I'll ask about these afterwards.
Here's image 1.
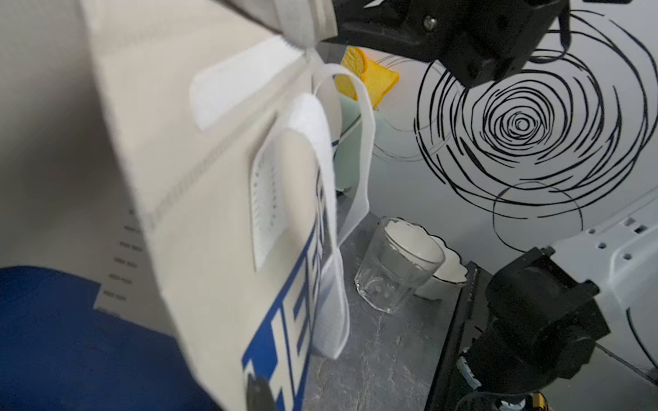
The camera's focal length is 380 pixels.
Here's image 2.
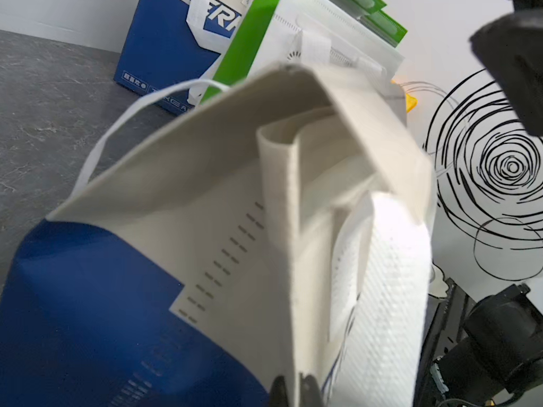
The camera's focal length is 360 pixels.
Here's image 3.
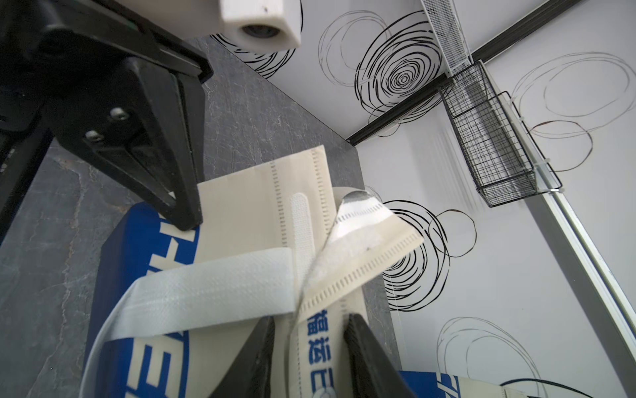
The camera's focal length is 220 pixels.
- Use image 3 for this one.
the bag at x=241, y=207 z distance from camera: 12.2 cm.
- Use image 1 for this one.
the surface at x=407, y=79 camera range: 75.0 cm.
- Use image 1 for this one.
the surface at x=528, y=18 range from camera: 19.3 cm.
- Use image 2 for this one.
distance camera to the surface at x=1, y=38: 51.3 cm.
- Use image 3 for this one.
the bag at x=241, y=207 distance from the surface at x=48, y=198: 24.5 cm.
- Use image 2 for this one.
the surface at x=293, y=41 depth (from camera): 26.9 cm.
